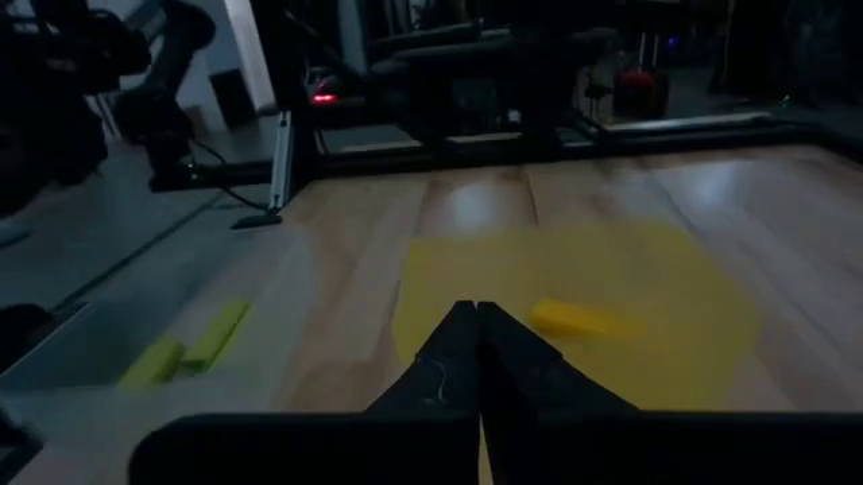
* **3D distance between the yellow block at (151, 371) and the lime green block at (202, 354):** 3.4 centimetres.
